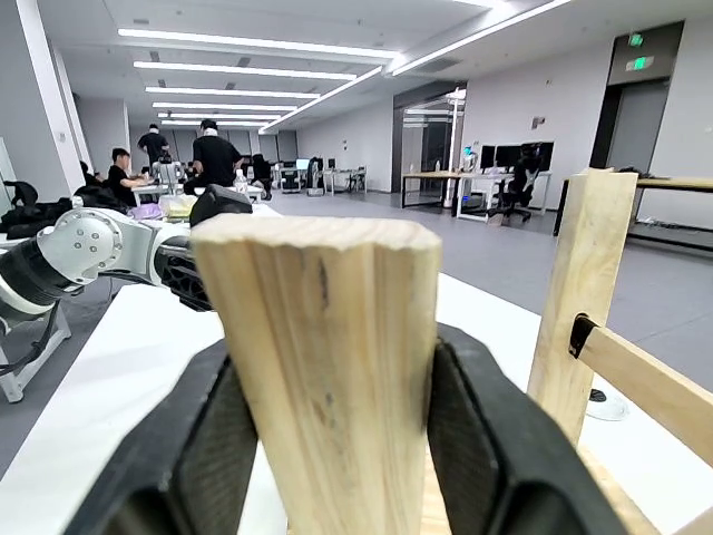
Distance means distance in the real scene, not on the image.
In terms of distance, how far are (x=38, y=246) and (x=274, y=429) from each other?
0.35 meters

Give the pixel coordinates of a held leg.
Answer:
(323, 324)

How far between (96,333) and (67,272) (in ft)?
0.90

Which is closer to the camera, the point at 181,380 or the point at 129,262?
the point at 181,380

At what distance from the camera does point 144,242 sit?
0.31 m

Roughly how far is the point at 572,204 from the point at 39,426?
0.51 meters

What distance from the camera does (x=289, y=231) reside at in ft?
0.21

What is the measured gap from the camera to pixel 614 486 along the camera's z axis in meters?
0.24

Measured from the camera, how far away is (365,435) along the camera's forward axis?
7.7 centimetres

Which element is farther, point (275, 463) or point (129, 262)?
point (129, 262)

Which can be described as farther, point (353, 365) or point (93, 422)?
point (93, 422)

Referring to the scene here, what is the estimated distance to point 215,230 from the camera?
2.49 inches

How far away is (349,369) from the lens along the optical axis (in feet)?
0.23

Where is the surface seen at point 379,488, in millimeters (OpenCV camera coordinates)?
(7, 47, 83)

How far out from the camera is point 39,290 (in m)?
0.30

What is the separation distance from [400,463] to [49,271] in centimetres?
35.9

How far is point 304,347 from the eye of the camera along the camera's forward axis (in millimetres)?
68

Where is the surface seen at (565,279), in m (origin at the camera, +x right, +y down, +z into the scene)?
(0.133, -0.012, 0.210)
